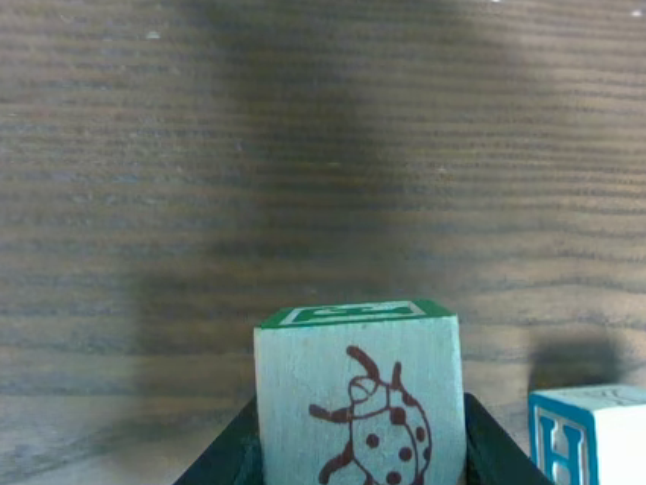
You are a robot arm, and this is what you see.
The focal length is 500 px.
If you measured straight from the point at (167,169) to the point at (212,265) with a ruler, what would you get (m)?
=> about 0.027m
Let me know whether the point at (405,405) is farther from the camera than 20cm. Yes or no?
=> no
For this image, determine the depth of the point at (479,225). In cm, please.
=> about 13.9cm
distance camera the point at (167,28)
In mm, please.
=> about 135mm
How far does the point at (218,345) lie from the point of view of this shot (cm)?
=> about 12.7cm
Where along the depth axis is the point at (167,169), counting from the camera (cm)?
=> about 13.0cm
